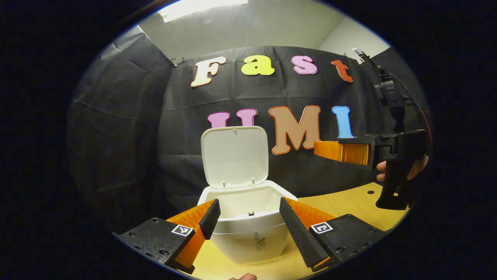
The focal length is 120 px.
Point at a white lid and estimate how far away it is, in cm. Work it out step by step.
Location: (235, 156)
Endpoints: (202, 159), (267, 154)
Apparent size = √((267 - 202)² + (159 - 154)²) = 65 px
Real size ≈ 18.8 cm
Distance = focal length · real size / apparent size = 120 · 18.8 / 65 = 34.7 cm
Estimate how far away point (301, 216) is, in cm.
8.9
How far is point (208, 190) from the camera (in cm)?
30.7
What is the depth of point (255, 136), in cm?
34.5
